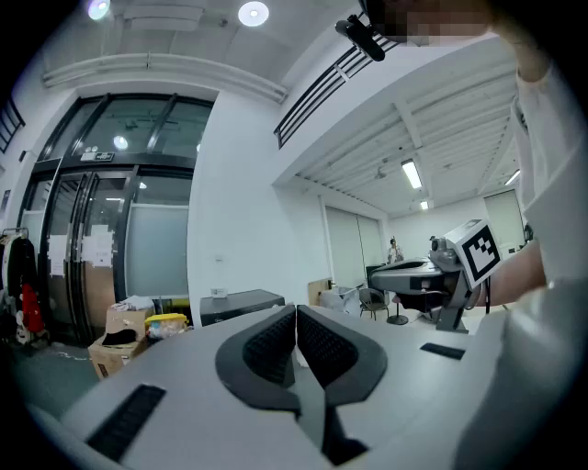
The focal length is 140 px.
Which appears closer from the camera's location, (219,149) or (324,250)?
(219,149)

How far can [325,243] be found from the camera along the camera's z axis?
2656 mm

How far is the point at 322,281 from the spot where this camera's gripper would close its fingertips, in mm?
2475

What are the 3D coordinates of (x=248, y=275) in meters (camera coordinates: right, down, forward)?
(-0.576, 0.518, 1.690)

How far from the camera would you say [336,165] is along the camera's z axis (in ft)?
6.983

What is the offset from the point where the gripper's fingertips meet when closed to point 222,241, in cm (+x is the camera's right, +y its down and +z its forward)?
(-86.4, 2.3, 146.1)

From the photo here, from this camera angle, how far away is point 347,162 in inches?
80.72

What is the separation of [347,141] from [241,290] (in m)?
2.411

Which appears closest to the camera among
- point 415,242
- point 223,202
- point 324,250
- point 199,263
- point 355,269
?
point 199,263

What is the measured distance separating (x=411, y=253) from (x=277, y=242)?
517.8 cm

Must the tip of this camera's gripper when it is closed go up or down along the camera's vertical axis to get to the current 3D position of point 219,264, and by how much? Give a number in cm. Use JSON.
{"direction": "down", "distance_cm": 29.3}

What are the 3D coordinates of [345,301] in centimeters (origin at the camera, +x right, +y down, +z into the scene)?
(79.5, 100.3, 190.9)

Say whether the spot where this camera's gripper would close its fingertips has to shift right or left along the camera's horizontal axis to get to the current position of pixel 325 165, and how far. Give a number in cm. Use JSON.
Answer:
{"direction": "right", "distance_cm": 53.0}

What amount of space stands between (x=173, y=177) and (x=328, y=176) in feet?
8.504

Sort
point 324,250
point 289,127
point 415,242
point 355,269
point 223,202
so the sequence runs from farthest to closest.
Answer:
point 415,242 > point 355,269 > point 324,250 > point 289,127 > point 223,202

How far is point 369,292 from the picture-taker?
8.099 feet

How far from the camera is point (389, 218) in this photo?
16.520ft

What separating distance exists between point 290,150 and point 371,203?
3347 mm

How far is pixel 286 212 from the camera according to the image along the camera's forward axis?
7.241 ft

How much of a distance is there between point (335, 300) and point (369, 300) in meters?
0.992

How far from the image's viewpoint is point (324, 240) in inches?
104.96

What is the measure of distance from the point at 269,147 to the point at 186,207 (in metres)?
1.696

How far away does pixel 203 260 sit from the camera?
4.614 feet

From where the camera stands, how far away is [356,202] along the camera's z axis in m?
3.590

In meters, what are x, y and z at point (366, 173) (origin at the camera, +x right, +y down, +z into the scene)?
(1.406, -1.197, 2.371)

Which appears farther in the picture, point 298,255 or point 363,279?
point 363,279
